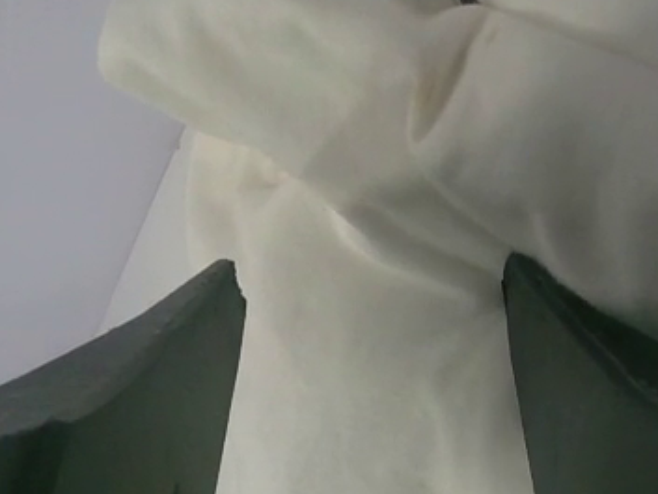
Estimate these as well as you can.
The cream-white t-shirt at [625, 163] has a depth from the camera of 10.5 centimetres.
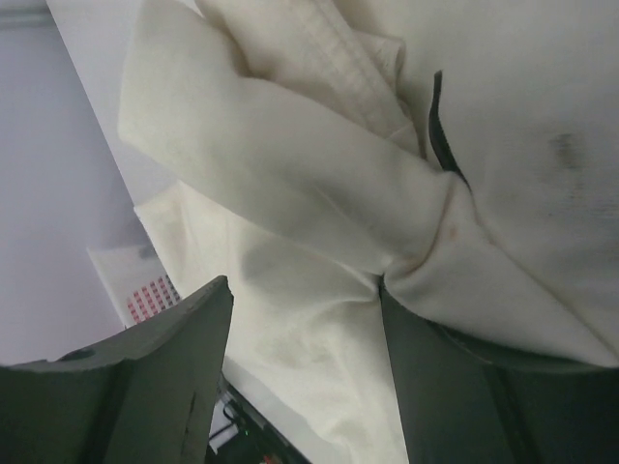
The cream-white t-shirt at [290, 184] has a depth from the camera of 12.5 centimetres.
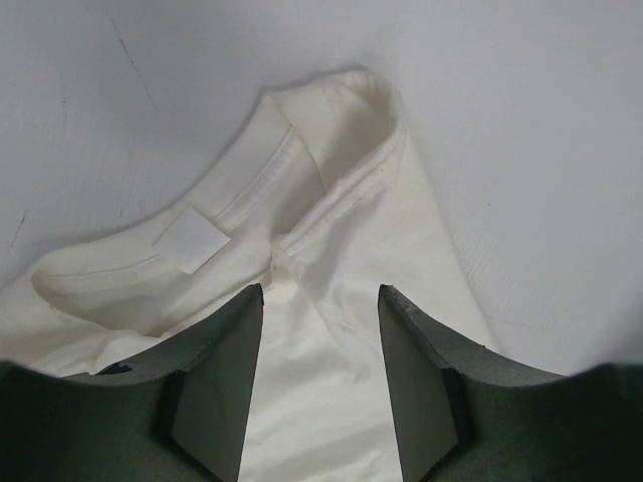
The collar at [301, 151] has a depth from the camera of 20.9 centimetres.
